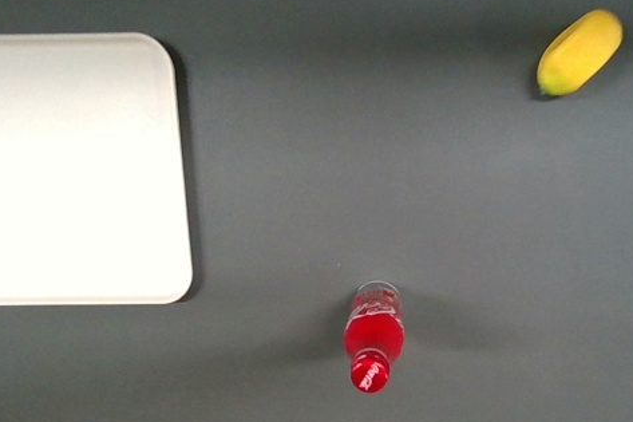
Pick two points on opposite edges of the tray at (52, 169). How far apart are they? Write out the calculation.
Real size ~ 27.2 cm
Edge pixels: (67, 35), (69, 304)
Size in the image = sqrt((69 - 67)**2 + (304 - 35)**2) = 269 px
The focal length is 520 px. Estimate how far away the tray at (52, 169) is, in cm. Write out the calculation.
Depth = focal length * real size / size in the image = 520 * 27.2 / 269 = 52.6 cm
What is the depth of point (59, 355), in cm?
56.4
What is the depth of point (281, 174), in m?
0.52
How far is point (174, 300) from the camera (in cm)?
54.3
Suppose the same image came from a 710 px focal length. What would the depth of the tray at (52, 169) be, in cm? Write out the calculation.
Depth = focal length * real size / size in the image = 710 * 27.2 / 269 = 71.8 cm
